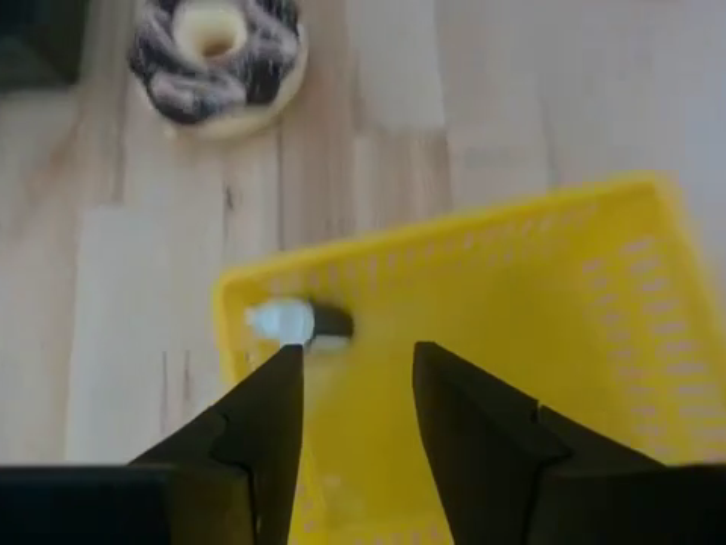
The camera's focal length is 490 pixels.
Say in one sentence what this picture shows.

A black gripper is held over a yellow plastic basket with a small white and black object in it, on a light wooden surface with a toy-like donut nearby.

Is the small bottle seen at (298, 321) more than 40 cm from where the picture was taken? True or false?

False

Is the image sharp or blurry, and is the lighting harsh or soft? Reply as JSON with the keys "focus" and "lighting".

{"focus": "blurry", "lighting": "soft"}

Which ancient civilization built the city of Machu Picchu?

The Inca built Machu Picchu.

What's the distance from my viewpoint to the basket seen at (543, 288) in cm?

Approx. 21.3 cm

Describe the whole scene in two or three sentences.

Two dark gripper fingers reach in from the bottom of the view, above a yellow basket with slotted sides. A small object, part white and part black, lies in one corner of the basket. The basket sits on a pale wooden surface, with a donut with dark and light icing near the top and a dark object in the top left corner.

